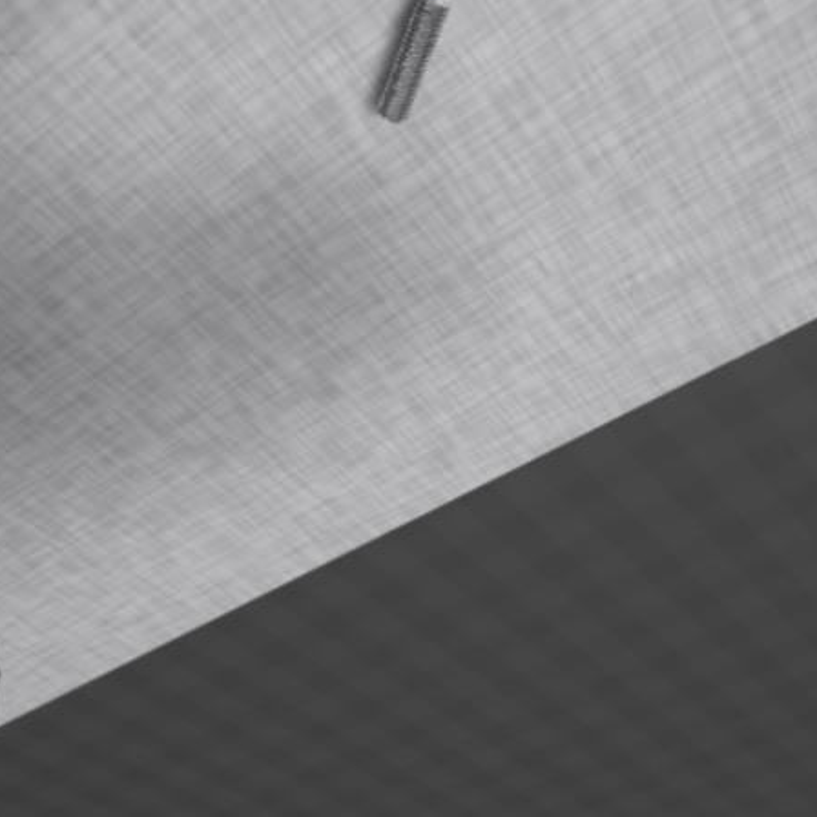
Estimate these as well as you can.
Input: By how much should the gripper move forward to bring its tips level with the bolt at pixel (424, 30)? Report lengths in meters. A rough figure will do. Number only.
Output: 0.11
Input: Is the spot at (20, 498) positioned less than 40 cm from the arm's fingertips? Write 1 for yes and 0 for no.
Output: 1
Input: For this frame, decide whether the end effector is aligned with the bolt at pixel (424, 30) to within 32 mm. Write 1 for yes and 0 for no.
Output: 1
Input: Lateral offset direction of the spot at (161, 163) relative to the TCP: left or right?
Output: left
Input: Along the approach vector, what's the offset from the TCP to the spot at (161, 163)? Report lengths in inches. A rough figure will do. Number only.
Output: 5
